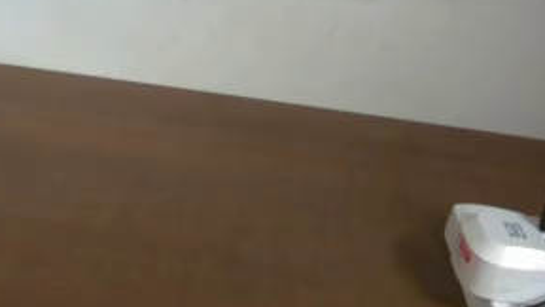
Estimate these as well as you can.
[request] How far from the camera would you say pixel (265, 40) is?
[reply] about 60.7 centimetres
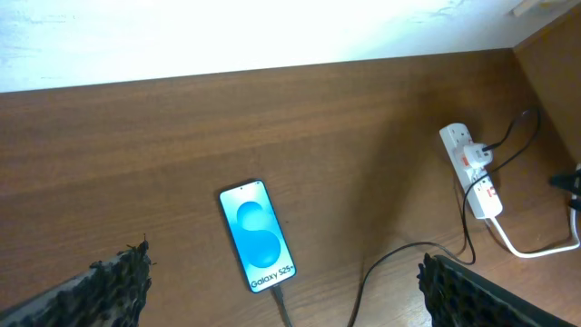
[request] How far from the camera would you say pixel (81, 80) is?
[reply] about 43.4 centimetres
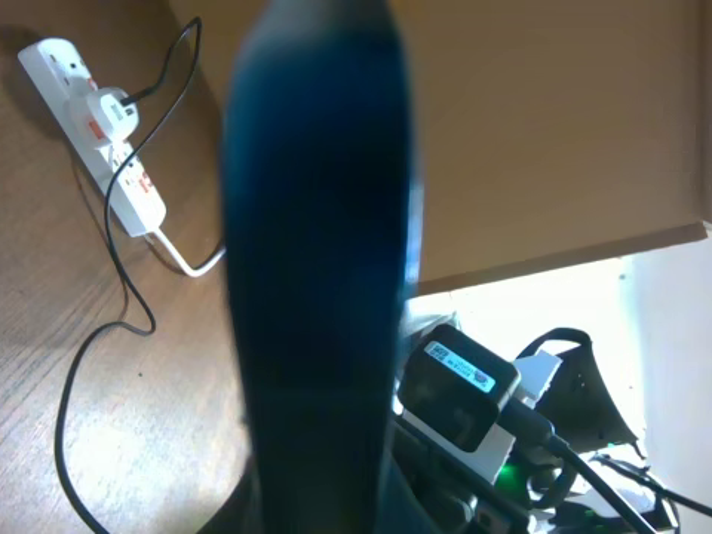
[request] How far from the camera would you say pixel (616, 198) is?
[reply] about 86.0 centimetres
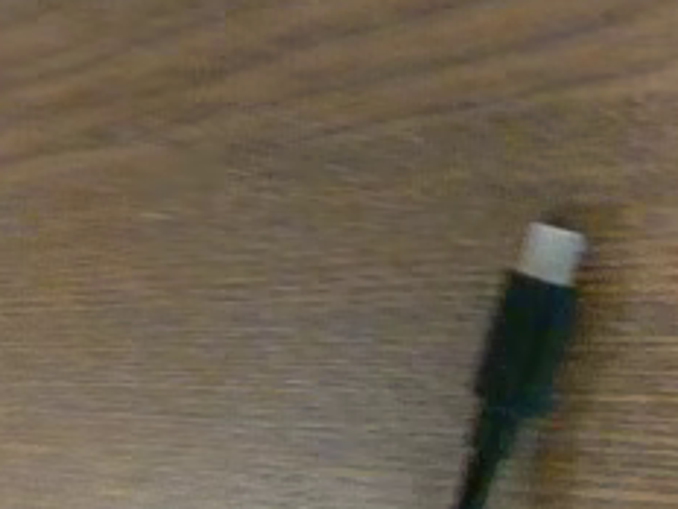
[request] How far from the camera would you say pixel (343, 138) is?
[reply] about 15.1 centimetres
